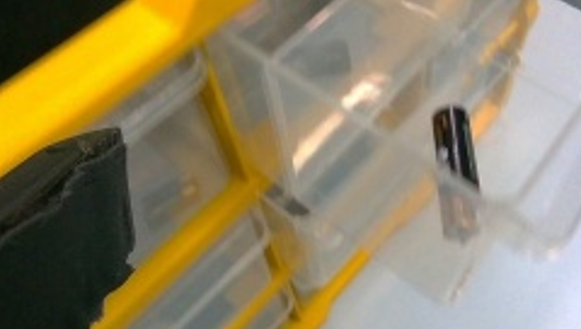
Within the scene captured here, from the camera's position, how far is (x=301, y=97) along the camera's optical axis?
13.1 centimetres

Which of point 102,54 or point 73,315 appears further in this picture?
point 102,54

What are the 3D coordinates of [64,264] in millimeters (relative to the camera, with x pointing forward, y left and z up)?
(74, 30, -13)

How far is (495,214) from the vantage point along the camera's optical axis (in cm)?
10.5

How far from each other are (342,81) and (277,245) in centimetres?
10.7

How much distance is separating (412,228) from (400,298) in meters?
0.27

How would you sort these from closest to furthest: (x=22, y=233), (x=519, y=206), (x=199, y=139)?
(x=22, y=233) < (x=519, y=206) < (x=199, y=139)

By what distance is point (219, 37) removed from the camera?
0.444 feet

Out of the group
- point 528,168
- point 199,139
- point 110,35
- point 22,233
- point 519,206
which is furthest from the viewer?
point 528,168

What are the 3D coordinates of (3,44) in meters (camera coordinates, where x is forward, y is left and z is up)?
(0.127, 0.067, 0.028)

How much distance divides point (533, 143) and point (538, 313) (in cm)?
14.7

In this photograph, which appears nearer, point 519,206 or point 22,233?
point 22,233

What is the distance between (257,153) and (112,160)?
0.326 ft

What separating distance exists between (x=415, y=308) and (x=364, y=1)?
28.4cm

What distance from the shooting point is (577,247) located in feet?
1.28

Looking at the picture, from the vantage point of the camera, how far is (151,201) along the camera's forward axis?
176mm

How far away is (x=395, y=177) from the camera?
126mm

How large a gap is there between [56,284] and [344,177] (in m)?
0.09

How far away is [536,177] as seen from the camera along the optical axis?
0.352 feet

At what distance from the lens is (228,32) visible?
13.5 cm

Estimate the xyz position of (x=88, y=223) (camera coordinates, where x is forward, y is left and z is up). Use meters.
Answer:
(0.079, 0.029, -0.008)

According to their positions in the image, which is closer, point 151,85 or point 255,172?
point 151,85

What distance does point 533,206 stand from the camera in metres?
0.10
